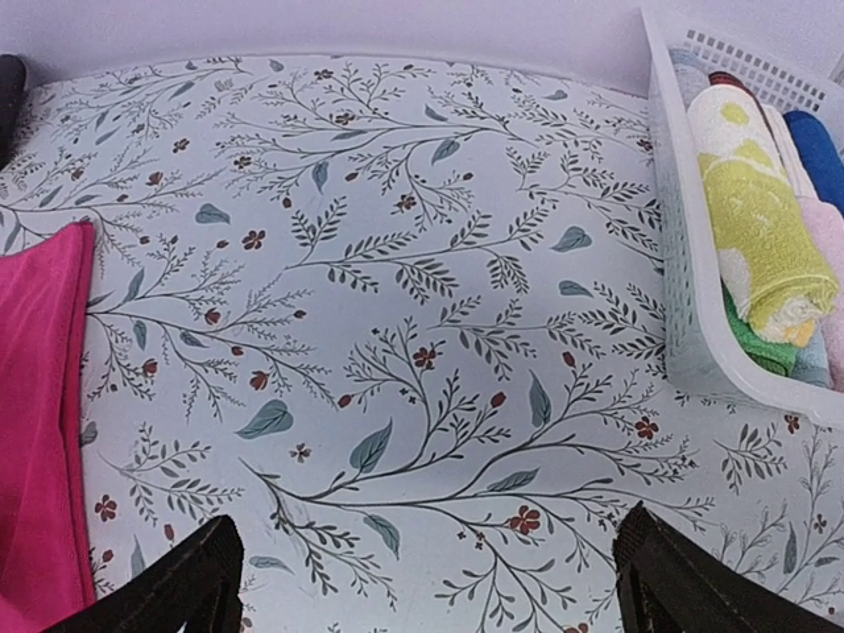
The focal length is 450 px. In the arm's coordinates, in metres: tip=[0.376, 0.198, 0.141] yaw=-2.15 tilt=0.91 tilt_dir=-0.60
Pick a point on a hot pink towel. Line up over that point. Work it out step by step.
Hot pink towel: pixel (45, 280)
Going straight down, the gripper lands at: (426, 534)
Offset right in the image ≈ -0.290 m
Offset up in the image ≈ 0.152 m
Image right, in the arm's axes = (cos(yaw), sin(yaw)) = (cos(-2.15), sin(-2.15)) = (-0.547, -0.837)
Image up, in the arm's axes = (-sin(yaw), cos(yaw)) = (0.837, -0.547)
Move = offset right × image right + offset up × image up = -0.290 × (-0.547, -0.837) + 0.152 × (0.837, -0.547) = (0.286, 0.160) m
Target = tip + move = (0.376, 0.198) + (0.286, 0.160) = (0.662, 0.358) m
Distance to move = √(0.286² + 0.160²) = 0.328 m
Lined up to begin with (within 0.02 m)? 0.328 ≥ 0.02, so no
